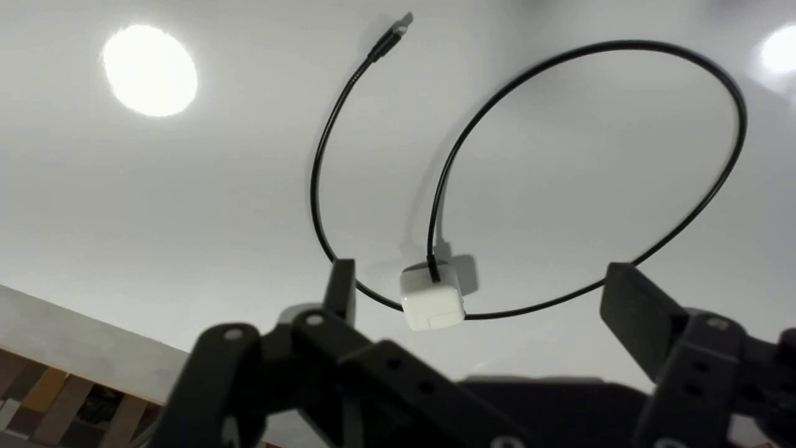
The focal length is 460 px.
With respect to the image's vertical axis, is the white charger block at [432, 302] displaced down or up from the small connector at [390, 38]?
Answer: Down
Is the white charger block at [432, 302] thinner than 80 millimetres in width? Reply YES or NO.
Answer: YES
